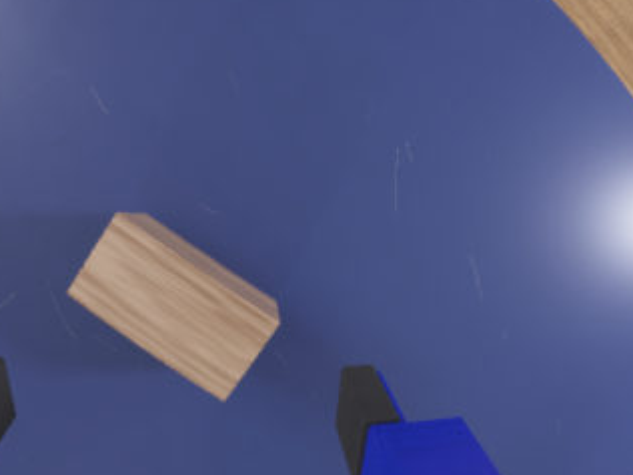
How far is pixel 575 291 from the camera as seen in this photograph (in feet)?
0.926

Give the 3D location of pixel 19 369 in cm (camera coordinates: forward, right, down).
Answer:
(24.9, -16.5, 7.8)

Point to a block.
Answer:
[175,301]

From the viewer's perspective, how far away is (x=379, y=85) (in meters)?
0.265

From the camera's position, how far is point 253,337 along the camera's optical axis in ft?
0.669

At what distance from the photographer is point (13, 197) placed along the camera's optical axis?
245mm

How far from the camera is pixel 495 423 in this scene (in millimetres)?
280

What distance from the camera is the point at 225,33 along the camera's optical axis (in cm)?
25.5

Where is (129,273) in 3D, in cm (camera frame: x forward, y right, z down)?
(19.8, -7.5, 1.5)

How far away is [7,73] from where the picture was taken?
242 millimetres

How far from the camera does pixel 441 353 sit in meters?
0.274
